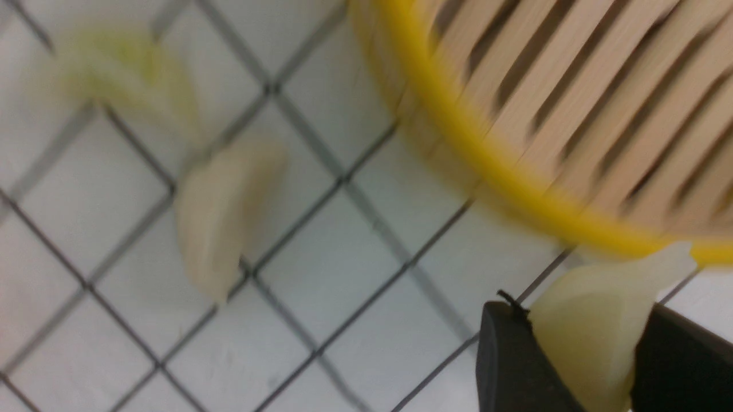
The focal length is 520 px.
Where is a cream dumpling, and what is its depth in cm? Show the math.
Position in the image: (223, 217)
Opposite edges: (189, 279), (252, 134)
Size in pixels = sqrt((252 - 189)**2 + (279 - 134)**2) = 158 px
Actual size ~ 5.9 cm
Depth = focal length * actual size / size in pixels = 520 * 5.9 / 158 = 19.4 cm
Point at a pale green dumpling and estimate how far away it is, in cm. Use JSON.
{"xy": [595, 338], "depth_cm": 11.0}
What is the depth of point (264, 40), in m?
0.18
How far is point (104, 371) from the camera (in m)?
0.20
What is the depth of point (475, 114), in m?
0.16
